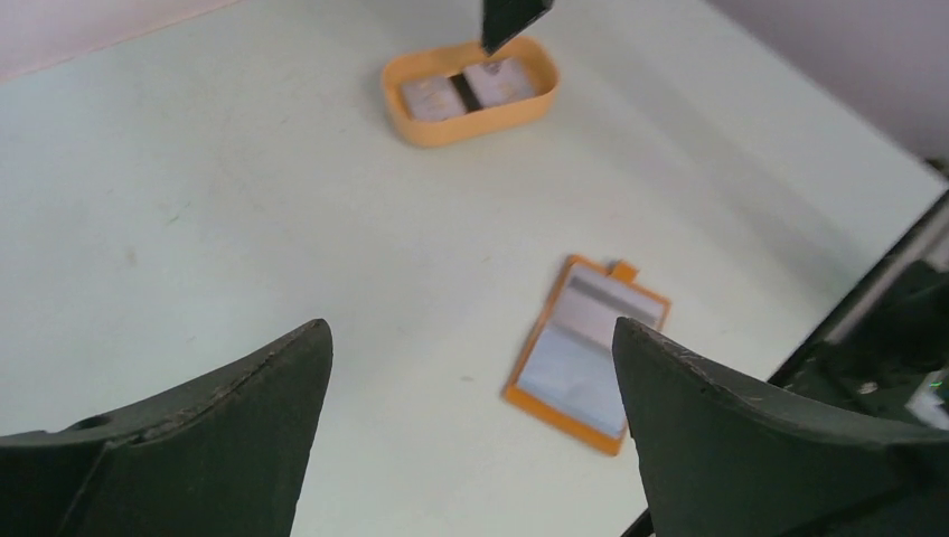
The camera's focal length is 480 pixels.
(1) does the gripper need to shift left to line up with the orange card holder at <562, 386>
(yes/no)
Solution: no
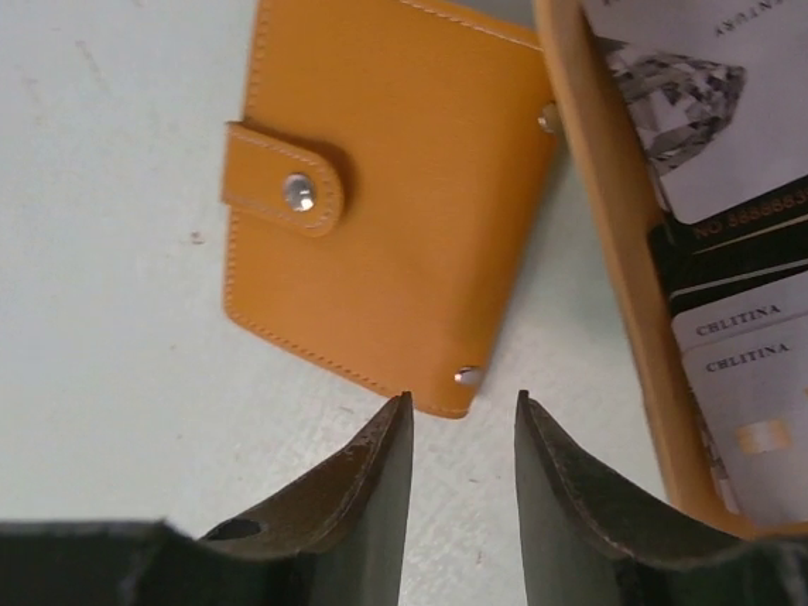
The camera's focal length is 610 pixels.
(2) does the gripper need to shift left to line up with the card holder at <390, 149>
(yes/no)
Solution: yes
